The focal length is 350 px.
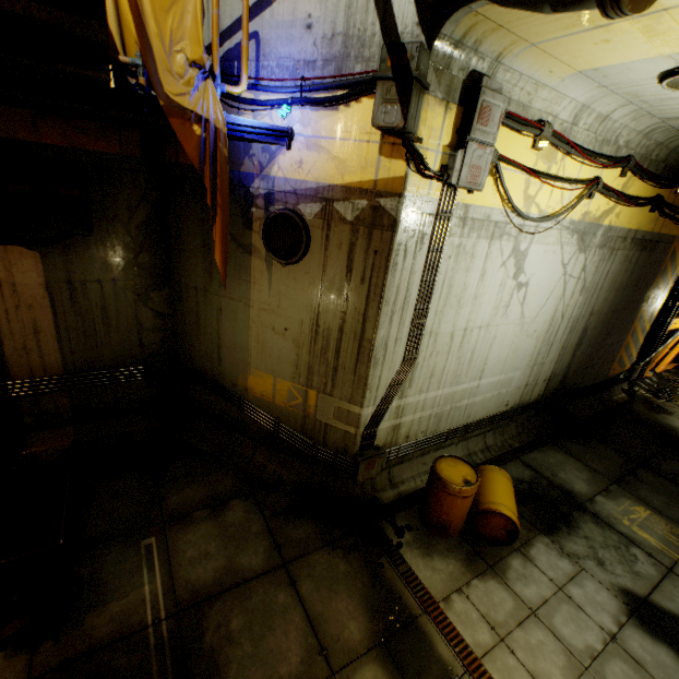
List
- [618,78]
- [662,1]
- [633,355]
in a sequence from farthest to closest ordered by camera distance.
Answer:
1. [633,355]
2. [618,78]
3. [662,1]

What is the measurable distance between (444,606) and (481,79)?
23.2 feet

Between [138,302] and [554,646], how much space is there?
853cm

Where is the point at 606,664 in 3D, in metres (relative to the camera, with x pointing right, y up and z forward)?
(3.57, -4.35, 4.66)

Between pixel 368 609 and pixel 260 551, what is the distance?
70.9 inches

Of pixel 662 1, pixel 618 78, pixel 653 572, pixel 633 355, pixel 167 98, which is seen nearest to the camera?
pixel 662 1

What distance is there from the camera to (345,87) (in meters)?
4.40

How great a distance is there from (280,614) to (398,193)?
5.81 metres

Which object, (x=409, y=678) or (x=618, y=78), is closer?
(x=409, y=678)

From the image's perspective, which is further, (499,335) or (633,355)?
(633,355)

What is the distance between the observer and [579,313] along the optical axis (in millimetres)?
8481

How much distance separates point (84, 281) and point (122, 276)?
1.89 ft

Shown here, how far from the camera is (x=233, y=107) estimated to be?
5.02 metres

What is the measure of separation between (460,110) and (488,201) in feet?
4.65

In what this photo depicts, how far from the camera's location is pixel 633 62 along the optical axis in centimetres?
422

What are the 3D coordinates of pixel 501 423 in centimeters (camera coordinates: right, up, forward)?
(405, -209, 872)

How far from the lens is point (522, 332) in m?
7.46

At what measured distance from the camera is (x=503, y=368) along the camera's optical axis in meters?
7.68

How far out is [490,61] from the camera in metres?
4.30

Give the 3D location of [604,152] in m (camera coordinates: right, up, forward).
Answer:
(4.81, 3.40, 6.38)

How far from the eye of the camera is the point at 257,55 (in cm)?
473

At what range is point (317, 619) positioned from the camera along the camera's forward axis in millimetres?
4689
